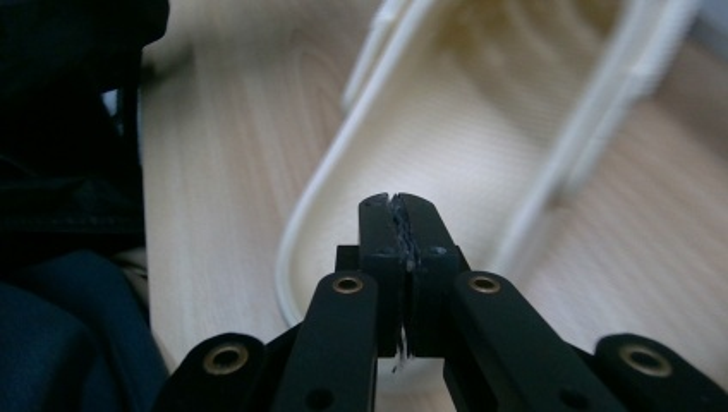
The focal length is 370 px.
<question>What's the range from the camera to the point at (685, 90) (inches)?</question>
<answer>It's about 7.0 in away.</answer>
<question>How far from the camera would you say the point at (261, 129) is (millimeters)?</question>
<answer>Its depth is about 233 mm.</answer>
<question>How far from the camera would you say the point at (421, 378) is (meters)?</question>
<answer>0.142 m or so.</answer>
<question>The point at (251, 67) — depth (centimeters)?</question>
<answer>I'd say 26.4 cm.</answer>
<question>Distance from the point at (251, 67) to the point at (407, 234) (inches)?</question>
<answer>They're about 8.7 in apart.</answer>
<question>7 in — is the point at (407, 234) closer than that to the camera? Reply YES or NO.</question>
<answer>YES</answer>
